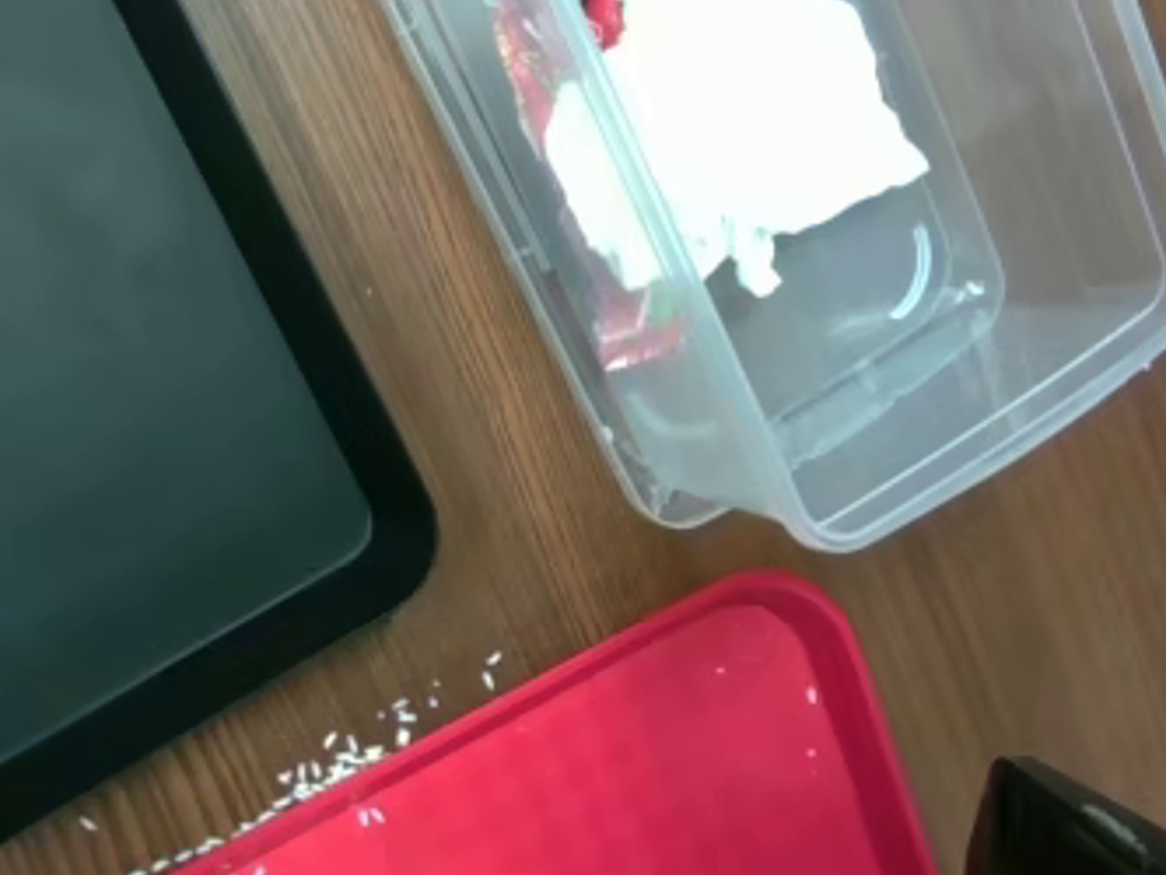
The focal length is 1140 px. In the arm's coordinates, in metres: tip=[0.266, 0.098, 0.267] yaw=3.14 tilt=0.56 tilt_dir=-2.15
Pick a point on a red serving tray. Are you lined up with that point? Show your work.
Red serving tray: pixel (632, 869)
Where the gripper would land: (140, 523)
Gap right in the image: about 0.177 m
Gap up in the image: about -0.132 m
Image right, in the arm's axes = (cos(yaw), sin(yaw)) = (cos(3.14), sin(3.14)) = (-1.000, 0.002)
Image up, in the arm's axes = (-sin(yaw), cos(yaw)) = (-0.002, -1.000)
Move = gap right * image right + gap up * image up = 0.177 * (-1.000, 0.002) + (-0.132) * (-0.002, -1.000) = (-0.177, 0.132) m
New position = tip + move = (0.266, 0.098) + (-0.177, 0.132) = (0.089, 0.230) m
Length of the move = sqrt((-0.177)^2 + 0.132^2) = 0.221 m
Lined up (within 0.02 m)? 0.221 >= 0.02, so no
